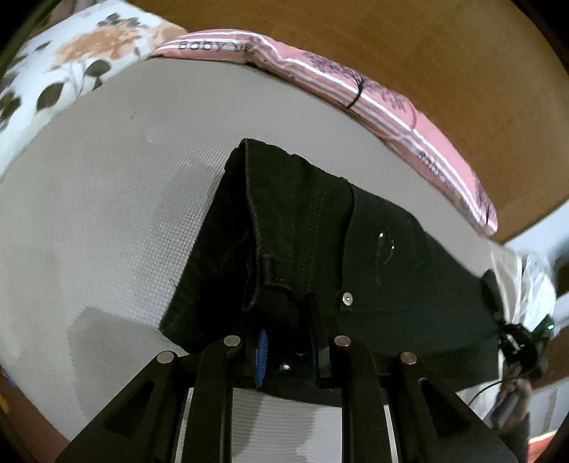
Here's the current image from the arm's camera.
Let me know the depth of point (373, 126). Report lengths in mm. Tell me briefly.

I'd say 403 mm.

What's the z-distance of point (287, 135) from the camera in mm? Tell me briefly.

Maybe 287 mm.

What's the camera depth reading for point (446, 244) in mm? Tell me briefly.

I'd say 375 mm.

